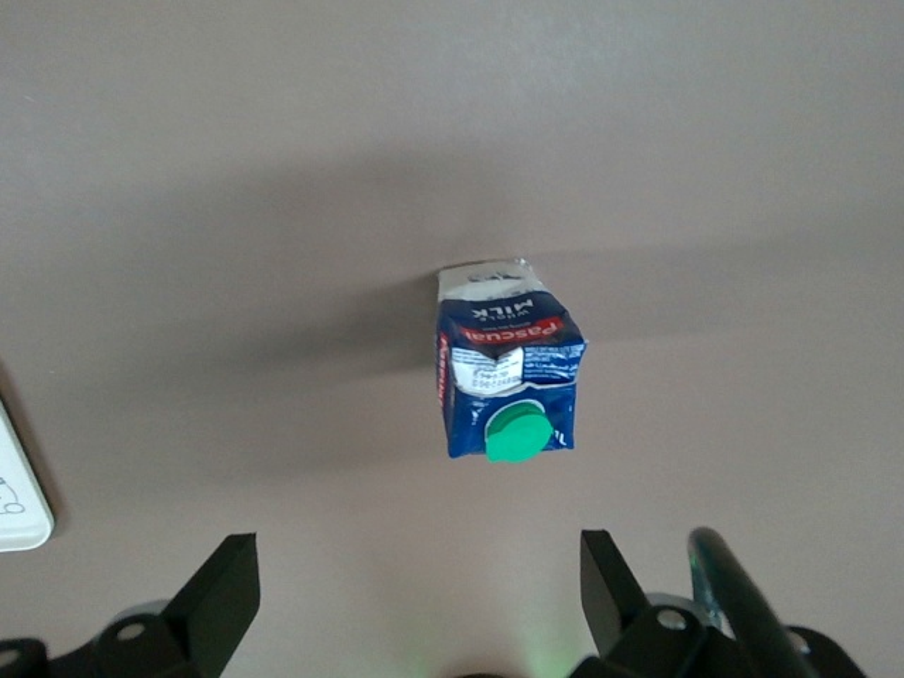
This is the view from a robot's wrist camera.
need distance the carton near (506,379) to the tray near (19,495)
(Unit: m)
0.534 m
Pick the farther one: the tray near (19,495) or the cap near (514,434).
The tray
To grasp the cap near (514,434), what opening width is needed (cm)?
3.2 cm
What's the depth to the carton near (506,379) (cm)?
25.7 cm
